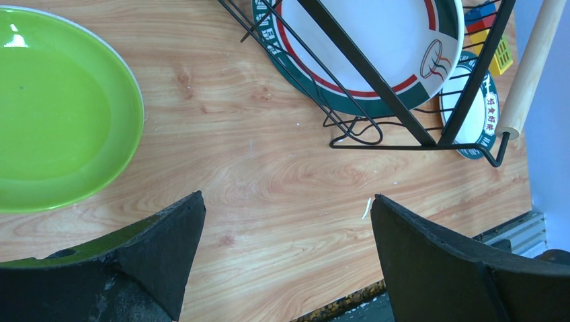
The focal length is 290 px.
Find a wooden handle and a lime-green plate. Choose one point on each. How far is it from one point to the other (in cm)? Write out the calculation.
Wooden handle: at (527, 76), depth ≈ 25.5 cm
Lime-green plate: at (72, 111), depth ≈ 24.0 cm
Difference across the image ≈ 39.4 cm
Depth difference = 25.5 - 24.0 = 1.5 cm
Straight-line distance = sqrt(difference across the image^2 + depth difference^2) = sqrt(39.4^2 + 1.5^2) = 39.4 cm
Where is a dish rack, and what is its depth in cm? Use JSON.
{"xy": [409, 122], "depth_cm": 24.2}
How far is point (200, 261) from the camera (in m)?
0.297
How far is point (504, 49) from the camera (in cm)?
58.3
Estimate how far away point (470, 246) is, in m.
0.083
